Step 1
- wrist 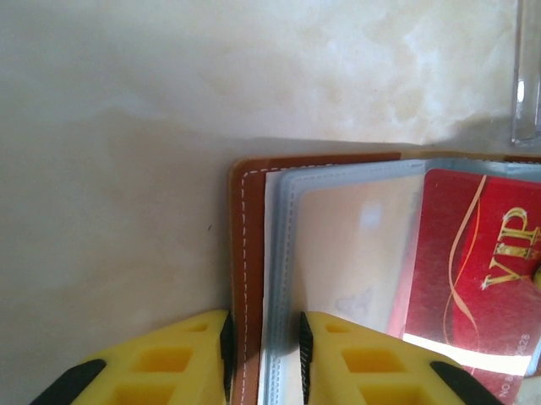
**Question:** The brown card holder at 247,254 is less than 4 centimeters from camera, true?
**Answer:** no

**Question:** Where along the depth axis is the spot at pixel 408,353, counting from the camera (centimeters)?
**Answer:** around 6.6 centimeters

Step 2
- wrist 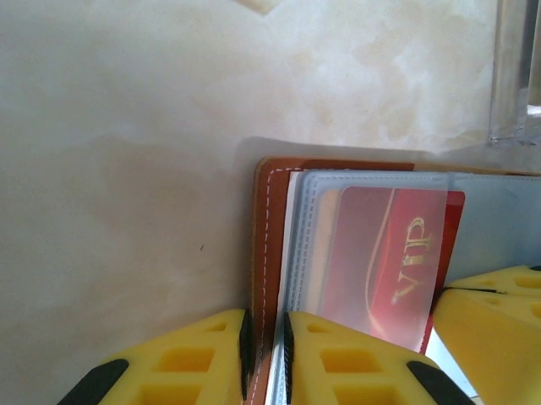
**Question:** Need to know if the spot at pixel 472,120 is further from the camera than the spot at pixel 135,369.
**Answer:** yes

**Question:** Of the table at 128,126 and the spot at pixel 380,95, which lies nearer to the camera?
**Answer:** the table at 128,126

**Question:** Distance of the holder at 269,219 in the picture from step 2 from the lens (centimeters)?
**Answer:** around 8.4 centimeters

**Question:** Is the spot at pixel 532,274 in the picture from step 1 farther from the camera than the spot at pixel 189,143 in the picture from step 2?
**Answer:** yes

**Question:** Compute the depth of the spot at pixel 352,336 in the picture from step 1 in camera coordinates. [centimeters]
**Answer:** around 7.4 centimeters

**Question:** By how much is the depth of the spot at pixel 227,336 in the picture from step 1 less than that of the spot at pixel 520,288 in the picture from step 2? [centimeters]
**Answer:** 2.9 centimeters

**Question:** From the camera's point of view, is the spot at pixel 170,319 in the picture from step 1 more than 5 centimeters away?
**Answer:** yes

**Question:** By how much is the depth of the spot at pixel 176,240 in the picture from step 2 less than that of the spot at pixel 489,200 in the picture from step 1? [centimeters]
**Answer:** 2.2 centimeters

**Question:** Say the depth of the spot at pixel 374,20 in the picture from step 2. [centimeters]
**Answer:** around 9.1 centimeters

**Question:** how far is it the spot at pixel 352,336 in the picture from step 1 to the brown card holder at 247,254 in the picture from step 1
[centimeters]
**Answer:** around 3.1 centimeters

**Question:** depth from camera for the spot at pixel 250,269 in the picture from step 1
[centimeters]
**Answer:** around 8.4 centimeters

